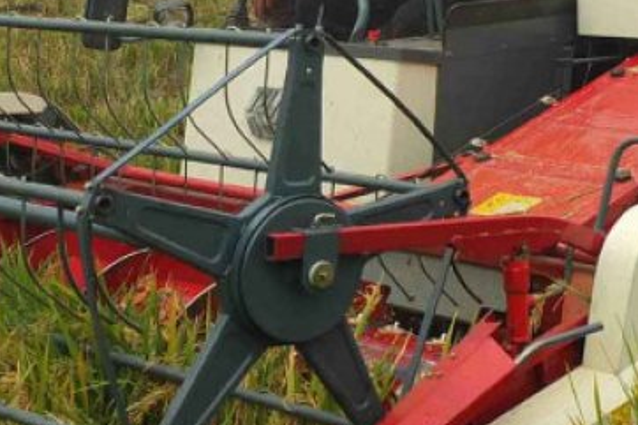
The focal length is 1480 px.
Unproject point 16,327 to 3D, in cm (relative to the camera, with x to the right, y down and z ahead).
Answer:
(-67, 25, 324)

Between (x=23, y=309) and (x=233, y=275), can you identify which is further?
(x=23, y=309)

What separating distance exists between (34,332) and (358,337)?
2.32 ft

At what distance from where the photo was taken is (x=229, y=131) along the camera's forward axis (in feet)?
14.1

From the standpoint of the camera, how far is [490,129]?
3.96m

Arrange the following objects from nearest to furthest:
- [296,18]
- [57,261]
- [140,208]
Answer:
[140,208], [57,261], [296,18]

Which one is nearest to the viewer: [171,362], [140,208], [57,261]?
[140,208]

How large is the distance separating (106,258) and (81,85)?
4123 mm

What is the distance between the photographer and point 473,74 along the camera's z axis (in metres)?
3.85

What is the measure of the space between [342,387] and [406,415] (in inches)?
4.9

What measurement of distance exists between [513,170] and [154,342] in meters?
0.97

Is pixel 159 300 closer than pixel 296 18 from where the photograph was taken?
Yes

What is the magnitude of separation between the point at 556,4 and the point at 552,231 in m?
1.35

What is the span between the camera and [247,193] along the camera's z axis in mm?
3560

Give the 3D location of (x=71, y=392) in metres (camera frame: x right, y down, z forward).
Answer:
(-0.52, 0.38, 3.09)

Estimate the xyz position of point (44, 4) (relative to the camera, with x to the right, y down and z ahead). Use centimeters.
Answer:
(-241, -183, 1286)

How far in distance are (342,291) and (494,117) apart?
5.01 feet

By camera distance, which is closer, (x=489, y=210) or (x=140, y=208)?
(x=140, y=208)

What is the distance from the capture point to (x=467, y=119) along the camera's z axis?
3876 millimetres

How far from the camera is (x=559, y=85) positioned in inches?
164

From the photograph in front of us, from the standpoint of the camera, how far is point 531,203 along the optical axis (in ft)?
11.0

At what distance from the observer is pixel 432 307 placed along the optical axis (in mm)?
2748

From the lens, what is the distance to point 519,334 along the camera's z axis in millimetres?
2778
